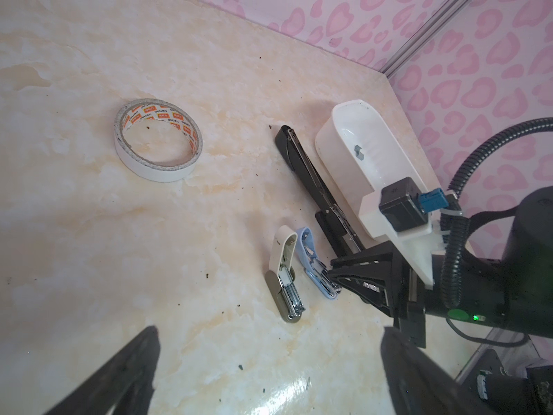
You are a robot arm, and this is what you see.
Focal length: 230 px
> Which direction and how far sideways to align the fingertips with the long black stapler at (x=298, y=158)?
Should be 51 millimetres right.
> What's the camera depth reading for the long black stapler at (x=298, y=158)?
I'd estimate 359 millimetres.
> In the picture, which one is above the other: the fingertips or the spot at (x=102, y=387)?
In the picture, the fingertips are above the spot at (x=102, y=387).
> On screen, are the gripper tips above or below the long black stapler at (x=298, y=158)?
The gripper tips appear below the long black stapler at (x=298, y=158) in the photo.
